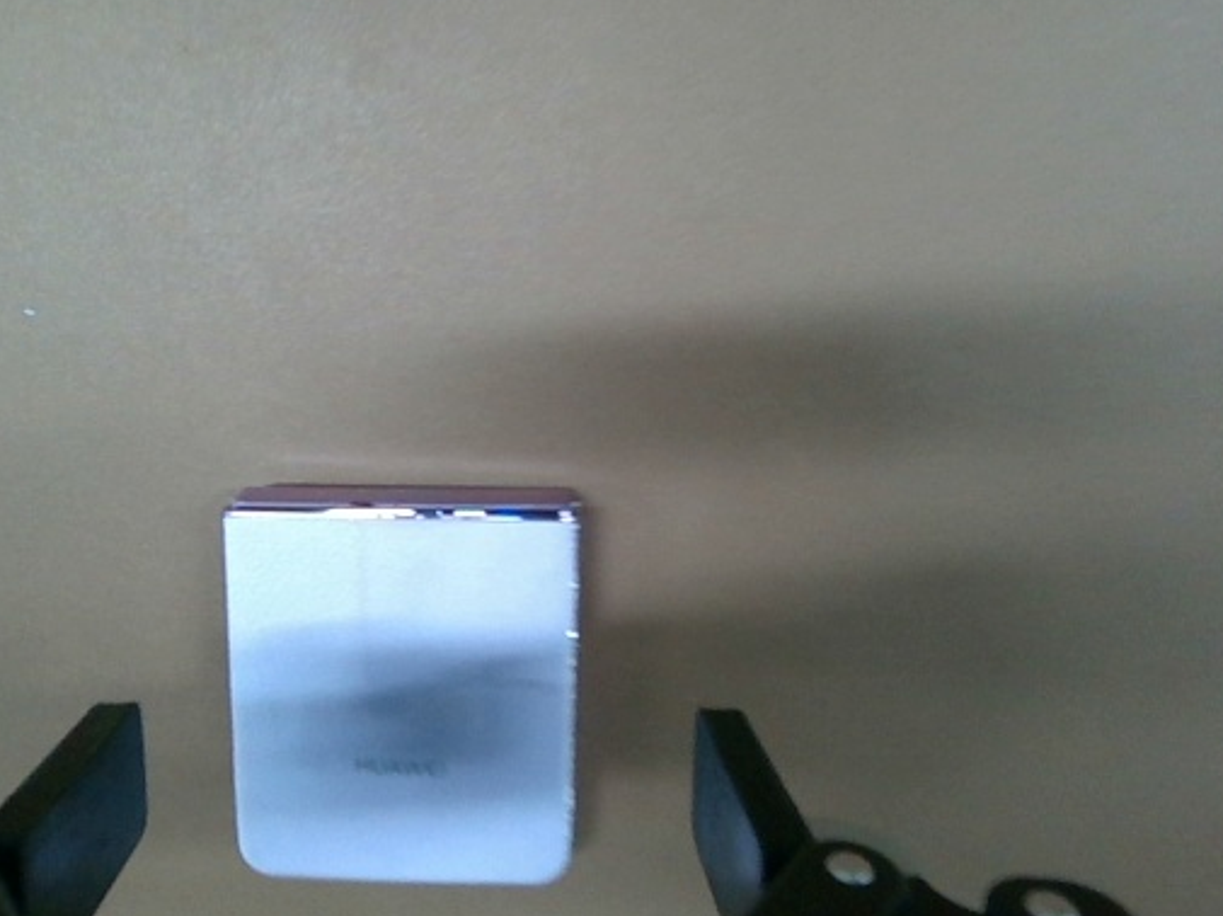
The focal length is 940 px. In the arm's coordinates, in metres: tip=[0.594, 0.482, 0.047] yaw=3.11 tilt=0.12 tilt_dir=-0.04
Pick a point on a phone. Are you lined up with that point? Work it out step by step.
Phone: pixel (403, 691)
Spot straight below the gripper: (455, 657)
Error right in the image ≈ -0.012 m
Error up in the image ≈ -0.007 m
Image right, in the arm's axes = (cos(yaw), sin(yaw)) = (cos(3.11), sin(3.11)) = (-1.000, 0.032)
Image up, in the arm's axes = (-sin(yaw), cos(yaw)) = (-0.032, -1.000)
Move = error right * image right + error up * image up = -0.012 * (-1.000, 0.032) + (-0.007) * (-0.032, -1.000) = (0.012, 0.007) m
New position = tip + move = (0.594, 0.482) + (0.012, 0.007) = (0.606, 0.489) m
Distance to move = sqrt(0.012^2 + 0.007^2) = 0.014 m
Lined up (within 0.02 m)? 0.014 < 0.02, so yes
